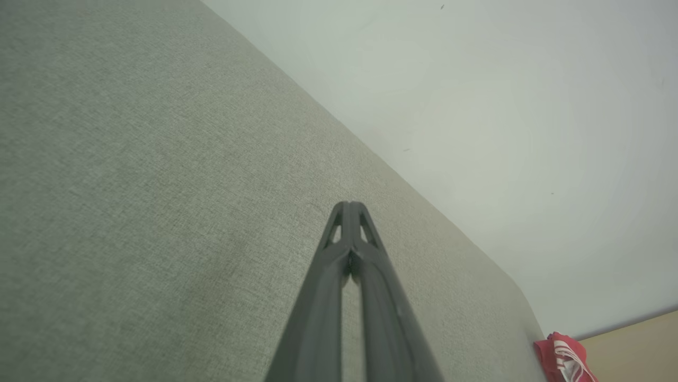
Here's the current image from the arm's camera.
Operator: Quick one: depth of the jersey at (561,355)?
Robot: roughly 40.5 cm
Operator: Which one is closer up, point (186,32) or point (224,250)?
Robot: point (224,250)
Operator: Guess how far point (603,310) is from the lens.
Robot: roughly 99.0 cm
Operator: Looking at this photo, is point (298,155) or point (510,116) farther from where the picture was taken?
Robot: point (510,116)
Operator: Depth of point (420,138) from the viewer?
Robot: roughly 63.6 cm
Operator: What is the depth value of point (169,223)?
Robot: roughly 15.4 cm
